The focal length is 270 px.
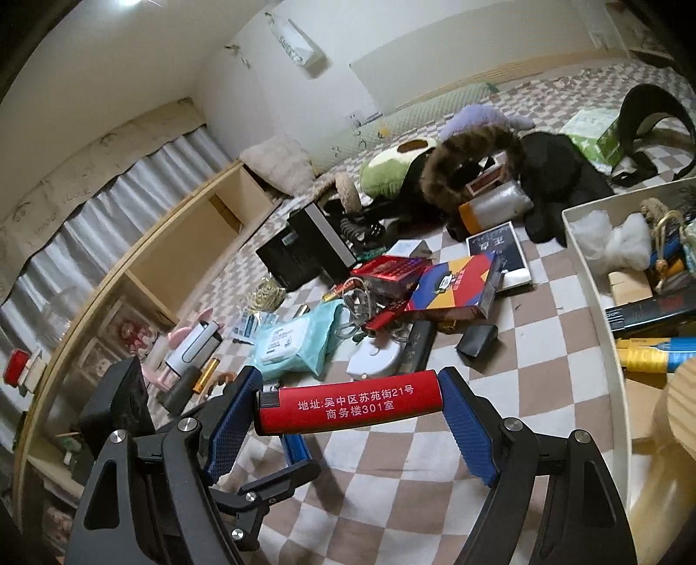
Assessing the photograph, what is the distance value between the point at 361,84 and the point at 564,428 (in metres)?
1.30

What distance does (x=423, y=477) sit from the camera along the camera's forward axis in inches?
5.71

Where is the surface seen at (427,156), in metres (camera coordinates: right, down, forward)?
(0.117, -0.218, 0.357)

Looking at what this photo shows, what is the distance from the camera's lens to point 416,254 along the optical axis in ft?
1.03

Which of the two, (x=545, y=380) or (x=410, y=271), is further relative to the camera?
(x=410, y=271)

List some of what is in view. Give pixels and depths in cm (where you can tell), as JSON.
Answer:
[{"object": "red lighter", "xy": [348, 409], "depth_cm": 9.5}, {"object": "wooden shelf", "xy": [183, 261], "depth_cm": 96.5}, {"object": "container", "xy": [587, 278]}]

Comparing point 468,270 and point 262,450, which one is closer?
point 468,270

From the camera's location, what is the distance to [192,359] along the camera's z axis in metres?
0.45

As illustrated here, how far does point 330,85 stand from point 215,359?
1.20 meters

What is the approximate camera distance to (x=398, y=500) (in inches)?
5.54

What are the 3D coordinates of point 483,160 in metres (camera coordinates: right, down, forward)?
(0.196, -0.206, 0.323)

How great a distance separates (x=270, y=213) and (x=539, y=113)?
1.07 metres

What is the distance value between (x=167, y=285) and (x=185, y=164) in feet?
2.18

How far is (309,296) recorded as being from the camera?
1.450 feet

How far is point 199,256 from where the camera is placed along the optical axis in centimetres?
103.7

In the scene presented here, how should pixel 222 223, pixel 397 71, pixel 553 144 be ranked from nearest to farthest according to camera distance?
1. pixel 553 144
2. pixel 397 71
3. pixel 222 223

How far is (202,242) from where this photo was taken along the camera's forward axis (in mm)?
1064

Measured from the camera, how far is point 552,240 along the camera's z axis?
21.4cm
